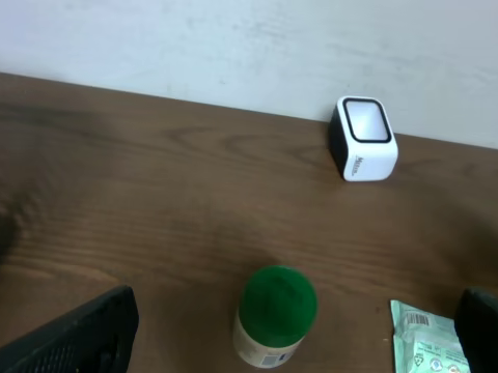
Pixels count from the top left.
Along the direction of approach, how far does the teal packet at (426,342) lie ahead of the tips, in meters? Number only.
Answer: 0.17
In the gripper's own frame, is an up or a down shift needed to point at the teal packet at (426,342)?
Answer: down
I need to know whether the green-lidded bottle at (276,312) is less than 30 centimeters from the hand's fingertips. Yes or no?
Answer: yes
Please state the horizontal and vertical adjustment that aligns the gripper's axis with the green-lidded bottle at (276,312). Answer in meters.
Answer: 0.01 to the left / 0.14 down
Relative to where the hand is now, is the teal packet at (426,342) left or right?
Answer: right
